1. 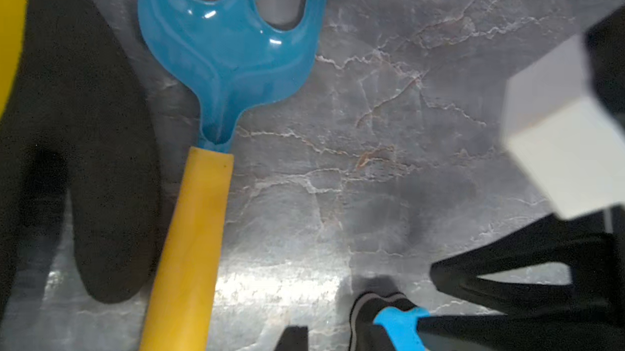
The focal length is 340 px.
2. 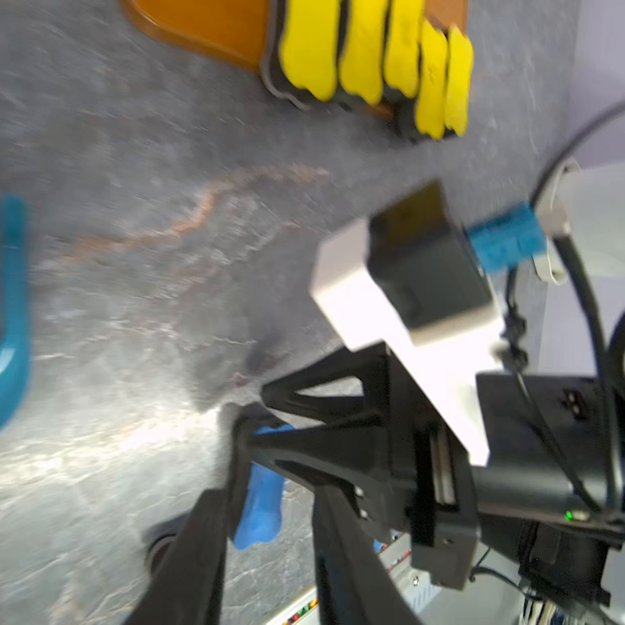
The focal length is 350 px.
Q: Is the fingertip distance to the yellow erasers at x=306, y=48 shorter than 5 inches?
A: No
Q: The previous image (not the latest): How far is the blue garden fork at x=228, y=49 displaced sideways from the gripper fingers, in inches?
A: 1.5 inches left
